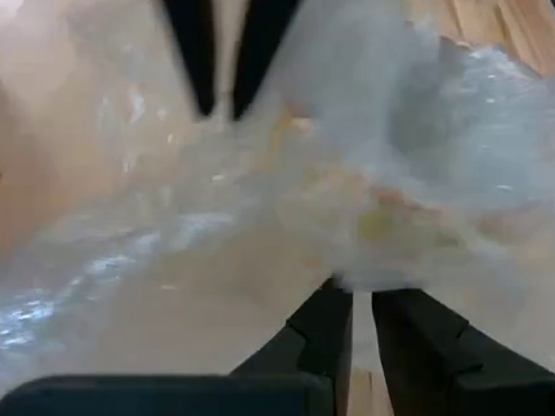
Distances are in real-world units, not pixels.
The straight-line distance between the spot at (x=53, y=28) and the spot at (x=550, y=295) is 13.3 inches.
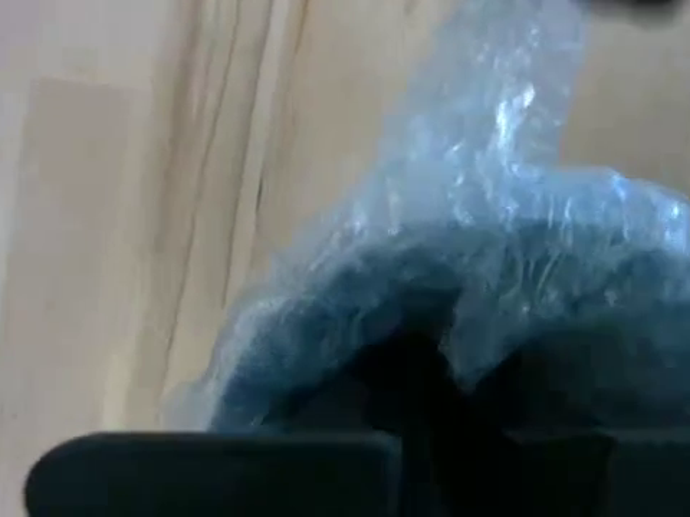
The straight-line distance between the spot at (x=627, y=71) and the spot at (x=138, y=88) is 5.5 inches.
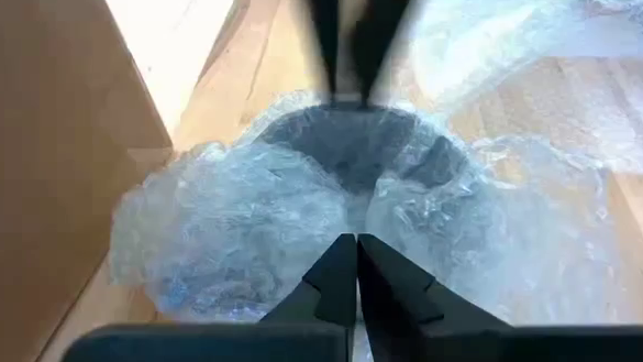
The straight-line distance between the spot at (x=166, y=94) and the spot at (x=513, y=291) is 11.4 inches.
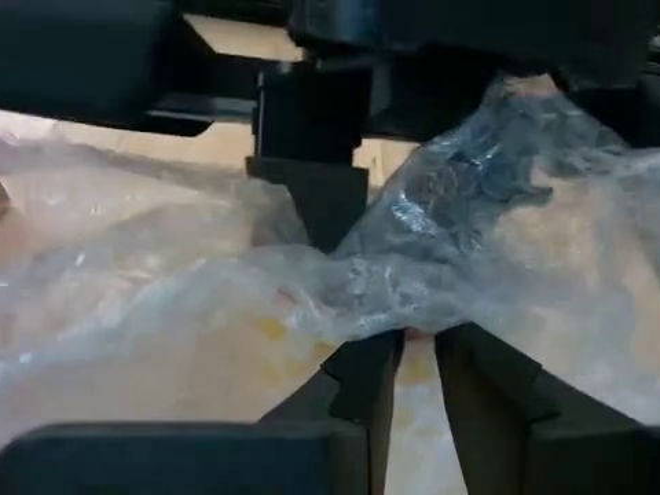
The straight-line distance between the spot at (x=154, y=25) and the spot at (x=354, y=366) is 3.4 inches.
